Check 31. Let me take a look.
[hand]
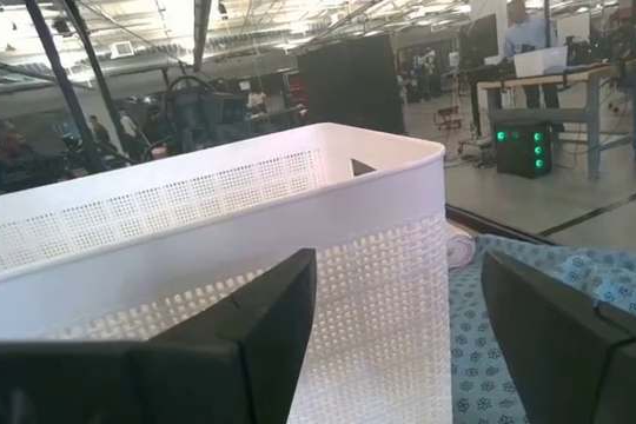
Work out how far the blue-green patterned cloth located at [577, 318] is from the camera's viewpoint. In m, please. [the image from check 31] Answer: approx. 0.065 m
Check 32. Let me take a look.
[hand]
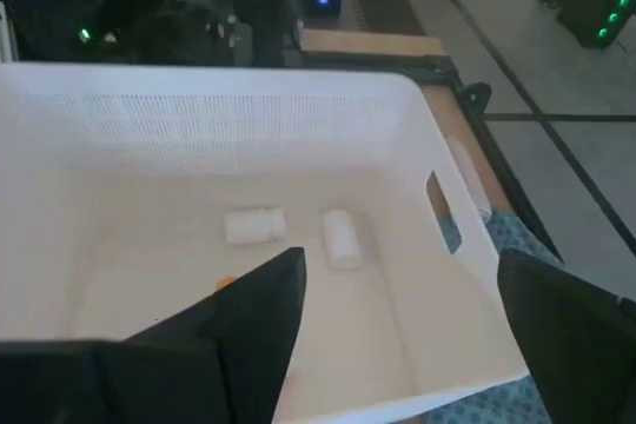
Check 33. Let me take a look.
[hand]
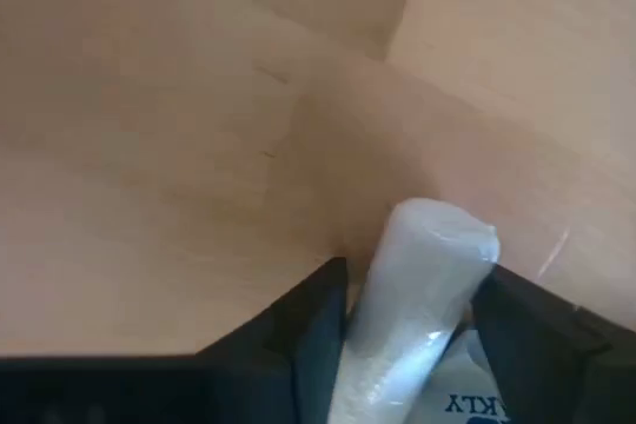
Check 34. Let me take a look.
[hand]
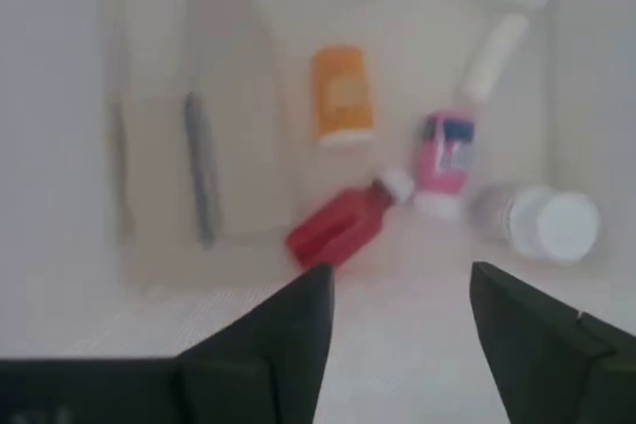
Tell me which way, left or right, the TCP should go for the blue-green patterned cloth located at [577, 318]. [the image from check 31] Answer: right
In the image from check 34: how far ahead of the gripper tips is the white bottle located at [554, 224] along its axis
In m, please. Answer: approx. 0.134 m
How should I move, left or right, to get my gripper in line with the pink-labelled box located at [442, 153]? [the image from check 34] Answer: right
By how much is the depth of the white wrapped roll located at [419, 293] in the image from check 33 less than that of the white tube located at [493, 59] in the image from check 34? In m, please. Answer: 0.224 m
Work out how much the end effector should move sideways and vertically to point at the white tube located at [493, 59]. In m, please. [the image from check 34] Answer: right: 0.094 m / up: 0.063 m
